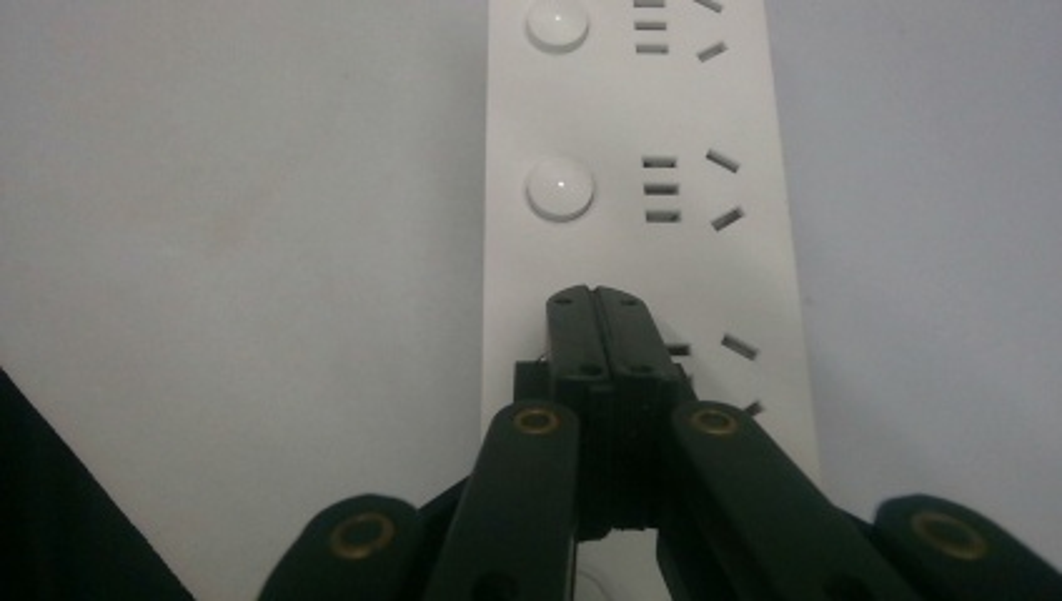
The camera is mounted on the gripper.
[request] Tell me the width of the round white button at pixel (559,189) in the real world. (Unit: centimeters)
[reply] 1.4 cm
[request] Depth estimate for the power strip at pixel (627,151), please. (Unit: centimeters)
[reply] 12.1 cm
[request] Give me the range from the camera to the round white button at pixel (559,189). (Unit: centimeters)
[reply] 11.6 cm
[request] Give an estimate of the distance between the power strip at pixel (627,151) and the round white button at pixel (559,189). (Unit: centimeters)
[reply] 1.8 cm
